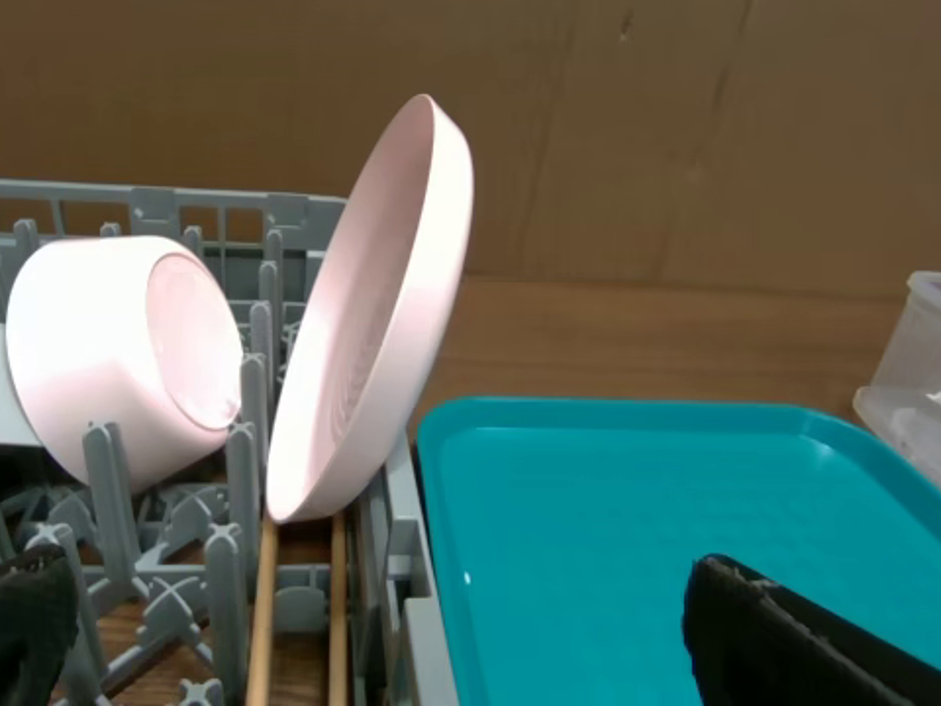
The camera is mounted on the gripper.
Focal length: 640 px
Along the gripper's pointing direction, how far is the fingertip plane from the chopsticks at (x=261, y=608) (millimetres)?
=> 104
Which way is the chopsticks at (x=261, y=608) from the fingertips, left or right, and how far (millimetres)? Positive means right.
=> -46
How far is the chopsticks at (x=261, y=608) from the tool's pointing line, up or down, in the wrist camera image (millimetres)? Count up as positive.
=> -121
